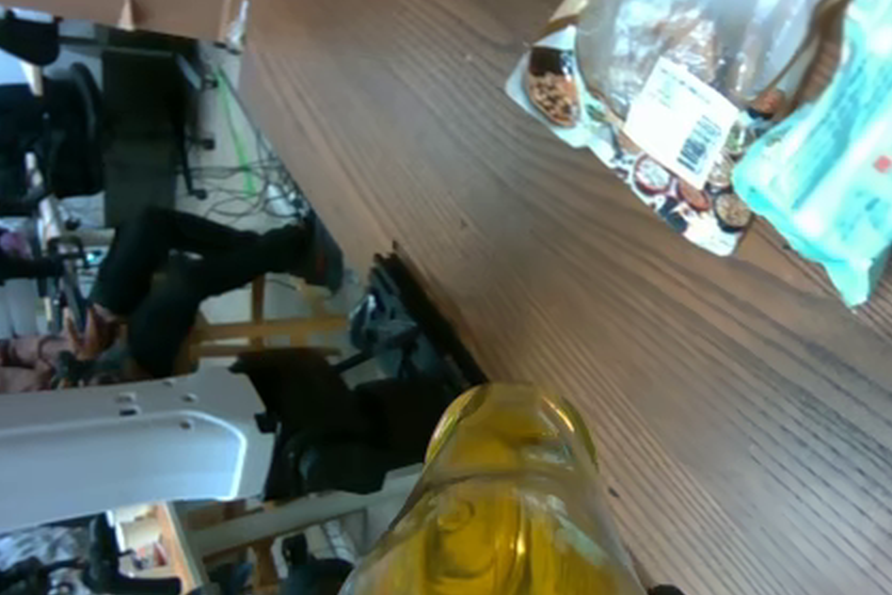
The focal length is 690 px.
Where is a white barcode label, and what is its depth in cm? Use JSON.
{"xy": [683, 116], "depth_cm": 30.9}
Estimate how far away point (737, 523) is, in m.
0.346
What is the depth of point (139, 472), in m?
0.356
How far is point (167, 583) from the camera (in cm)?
135.6
